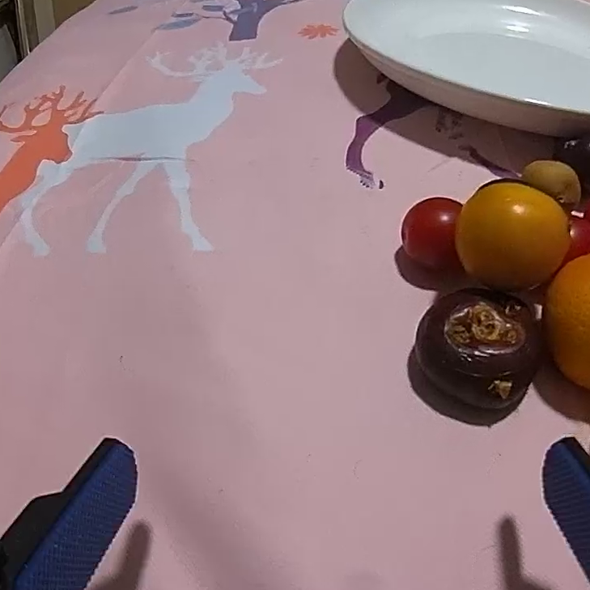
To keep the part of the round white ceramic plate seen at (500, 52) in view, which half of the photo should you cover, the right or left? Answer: left
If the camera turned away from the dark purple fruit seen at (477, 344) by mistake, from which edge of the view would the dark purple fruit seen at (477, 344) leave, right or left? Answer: right
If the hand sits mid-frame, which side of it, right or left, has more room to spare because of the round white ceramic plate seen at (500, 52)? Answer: left
